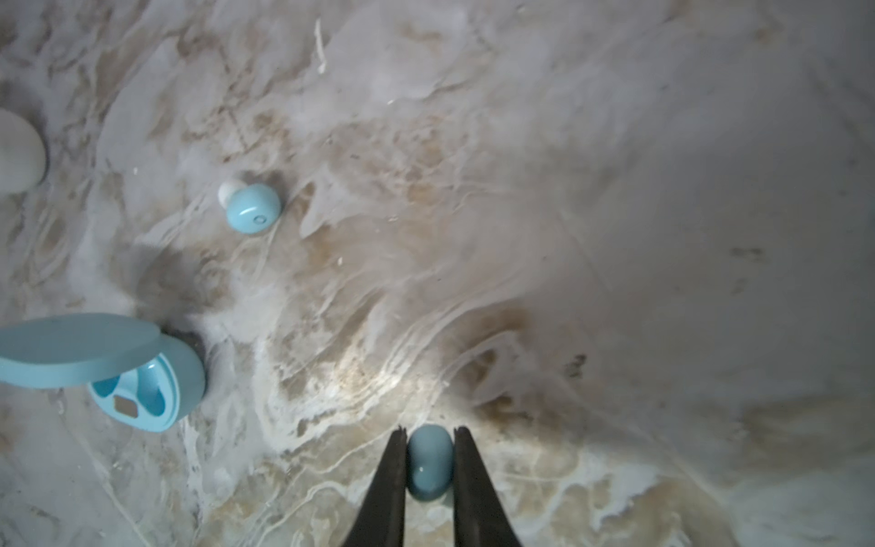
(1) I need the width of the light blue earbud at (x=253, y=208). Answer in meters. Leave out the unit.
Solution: 0.020
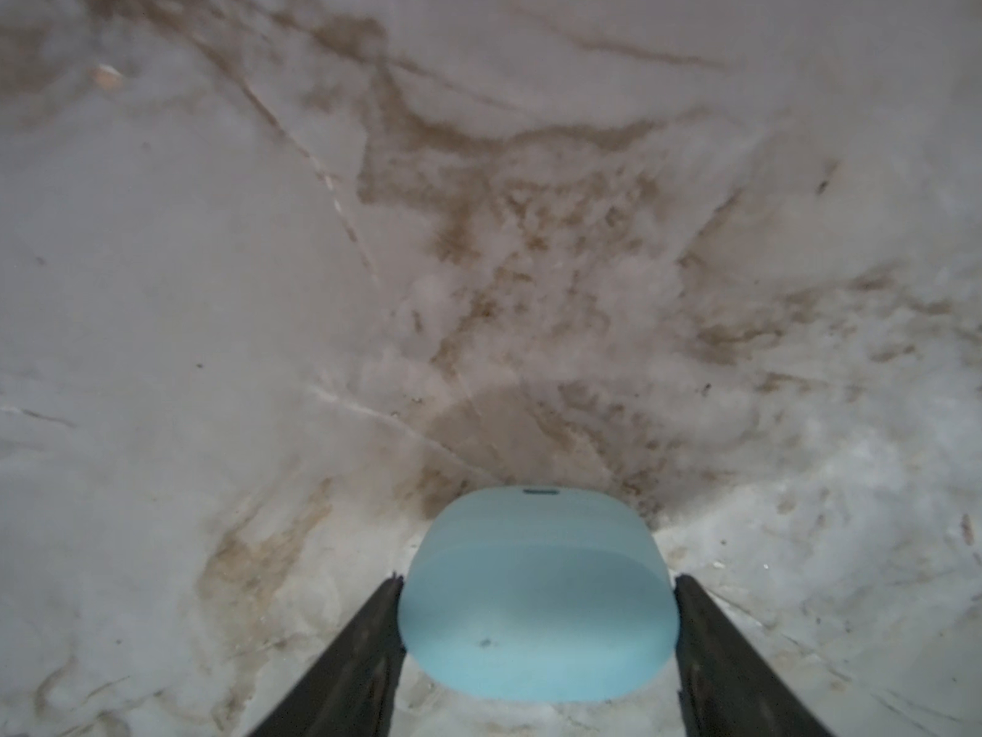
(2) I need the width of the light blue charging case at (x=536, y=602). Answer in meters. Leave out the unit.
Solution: 0.055
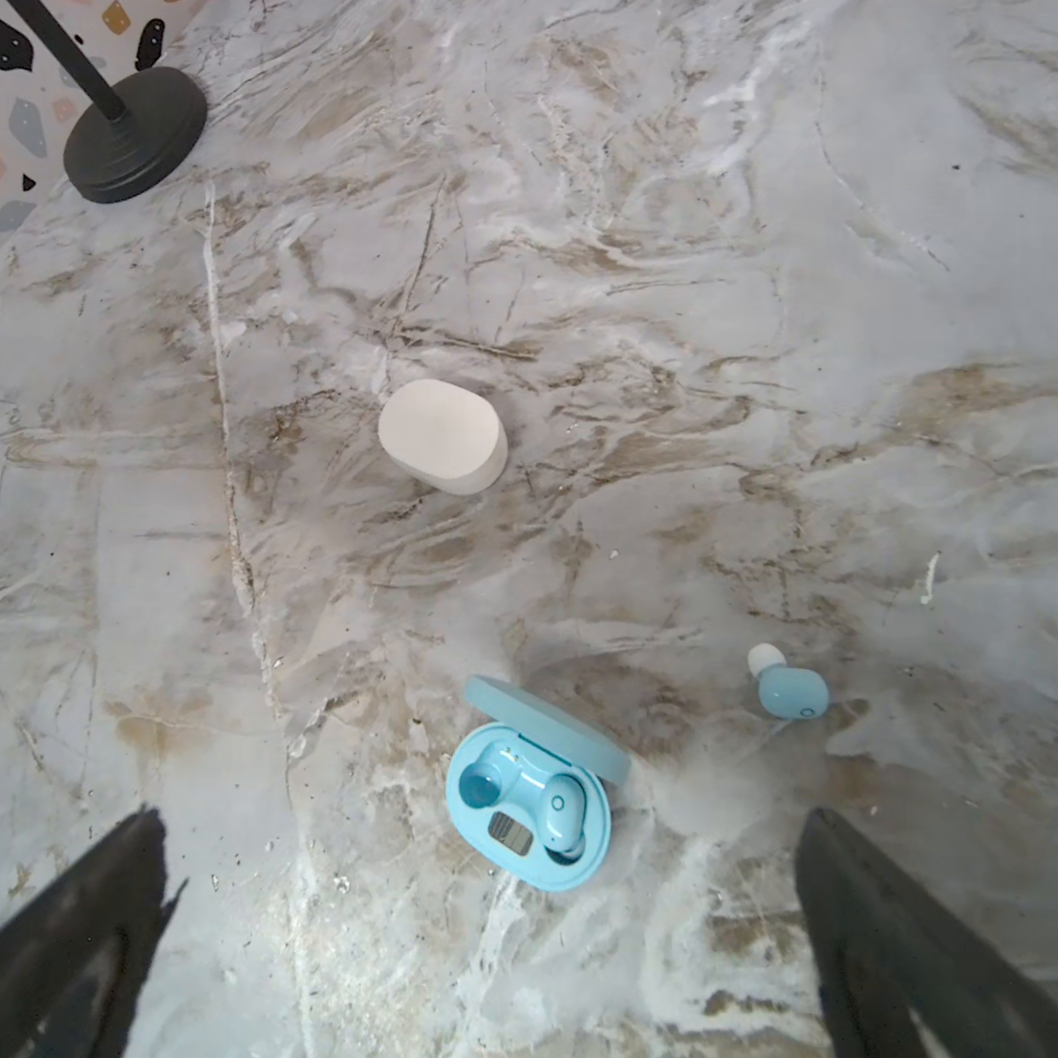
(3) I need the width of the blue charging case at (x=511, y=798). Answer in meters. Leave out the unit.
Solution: 0.056
